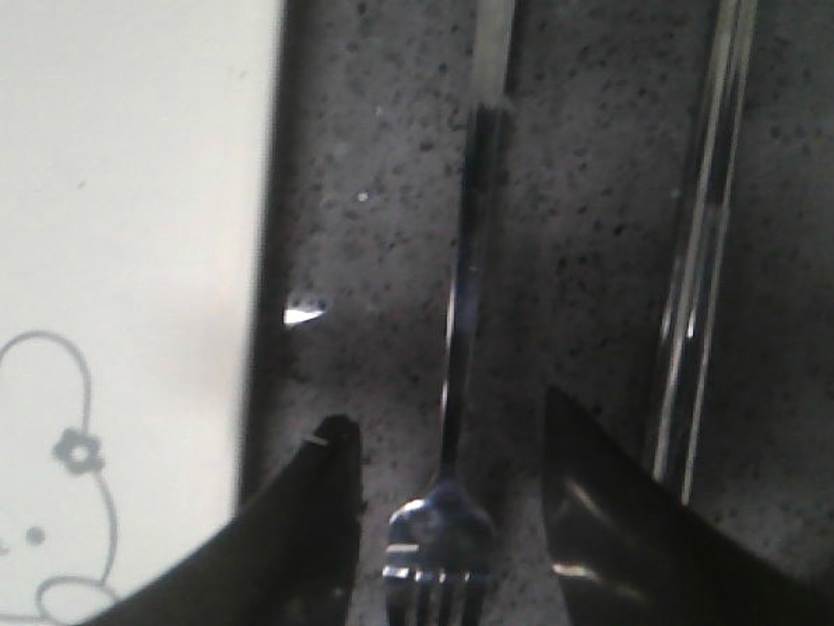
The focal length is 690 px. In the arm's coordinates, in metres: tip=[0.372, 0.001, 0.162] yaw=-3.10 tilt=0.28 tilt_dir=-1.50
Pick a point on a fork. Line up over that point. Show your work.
Fork: pixel (436, 570)
Where the gripper would land: (460, 396)
Offset right in the picture ~ -0.007 m
Offset up in the picture ~ -0.039 m
Picture right, in the arm's axes = (cos(yaw), sin(yaw)) = (cos(-3.10), sin(-3.10)) = (-0.999, -0.042)
Picture up, in the arm's axes = (-sin(yaw), cos(yaw)) = (0.042, -0.999)
Move = offset right * picture right + offset up * picture up = -0.007 * (-0.999, -0.042) + (-0.039) * (0.042, -0.999) = (0.005, 0.039) m
Target = tip + move = (0.372, 0.001) + (0.005, 0.039) = (0.377, 0.040) m
Distance to move = sqrt(0.005**2 + 0.039**2) = 0.039 m
Lined up before moving (within 0.02 m)? 0.039 >= 0.02, so no
